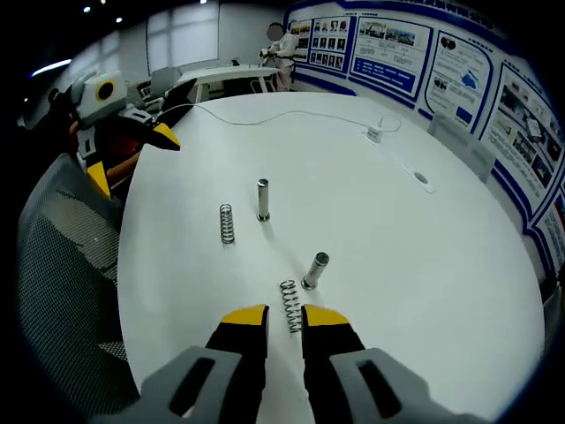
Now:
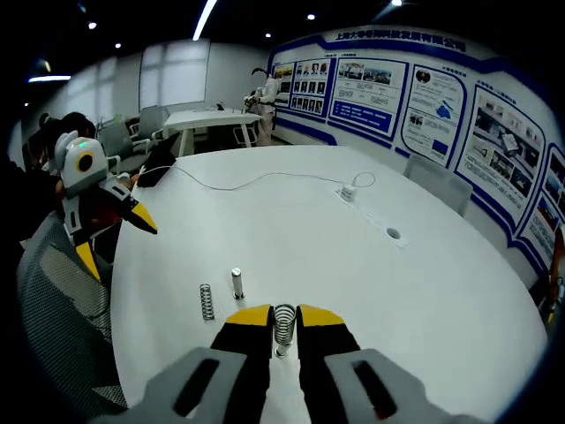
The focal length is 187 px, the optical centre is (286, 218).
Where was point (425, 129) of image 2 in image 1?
[449, 94]
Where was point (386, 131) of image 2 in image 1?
[409, 91]
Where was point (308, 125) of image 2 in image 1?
[328, 80]
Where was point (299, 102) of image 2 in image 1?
[318, 57]
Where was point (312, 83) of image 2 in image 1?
[332, 39]
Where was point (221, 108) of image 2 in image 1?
[236, 63]
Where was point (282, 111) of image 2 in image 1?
[300, 66]
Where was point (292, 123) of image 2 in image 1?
[312, 78]
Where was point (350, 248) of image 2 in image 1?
[379, 182]
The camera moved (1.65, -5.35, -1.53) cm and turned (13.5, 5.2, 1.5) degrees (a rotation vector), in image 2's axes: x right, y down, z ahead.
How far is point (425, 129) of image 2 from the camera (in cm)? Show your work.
In image 1: (449, 94)
Lens distortion: too large to triangulate
Estimated depth ≈ 143.1 cm
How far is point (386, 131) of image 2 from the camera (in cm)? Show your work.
In image 1: (409, 91)
Lens distortion: too large to triangulate
Estimated depth ≈ 188.3 cm
